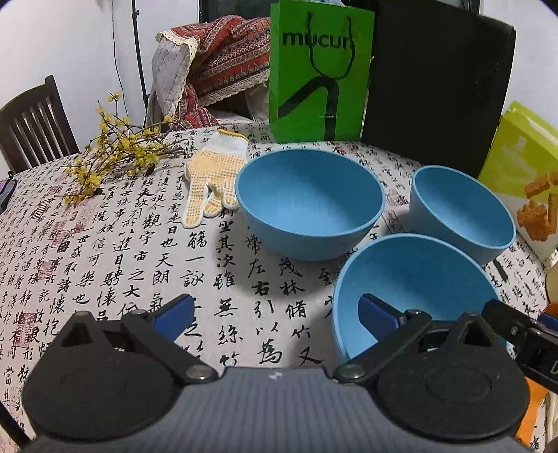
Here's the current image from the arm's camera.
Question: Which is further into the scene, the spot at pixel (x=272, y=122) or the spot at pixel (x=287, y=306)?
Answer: spot at pixel (x=272, y=122)

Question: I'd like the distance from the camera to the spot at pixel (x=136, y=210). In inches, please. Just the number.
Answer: 13.1

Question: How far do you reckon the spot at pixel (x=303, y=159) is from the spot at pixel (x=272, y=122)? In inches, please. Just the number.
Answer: 8.5

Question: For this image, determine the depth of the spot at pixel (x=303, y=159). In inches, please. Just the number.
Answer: 12.1

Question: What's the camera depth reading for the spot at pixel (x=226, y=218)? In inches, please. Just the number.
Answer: 12.6

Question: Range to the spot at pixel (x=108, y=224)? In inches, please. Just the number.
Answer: 12.2

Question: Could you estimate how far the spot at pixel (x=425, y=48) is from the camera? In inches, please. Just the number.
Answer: 12.0

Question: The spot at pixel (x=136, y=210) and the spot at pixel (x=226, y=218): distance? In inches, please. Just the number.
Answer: 5.4

